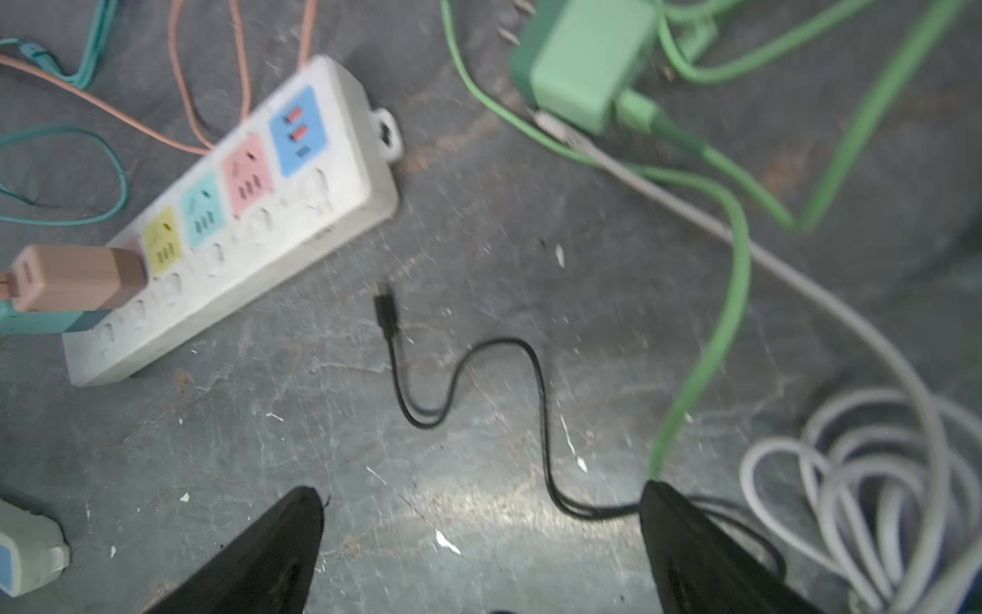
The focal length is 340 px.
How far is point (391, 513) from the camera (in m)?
0.20
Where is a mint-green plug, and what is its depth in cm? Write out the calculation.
Pixel: (578, 70)
Opposite edges: (529, 23), (635, 74)
Size in pixels = sqrt((635 - 529)^2 + (74 - 23)^2) = 118 px
Physical size ≈ 4.7 cm
Distance = focal length * physical size / size in pixels = 340 * 4.7 / 118 = 13.5 cm
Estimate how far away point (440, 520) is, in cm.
18.4
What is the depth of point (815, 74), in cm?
12.7
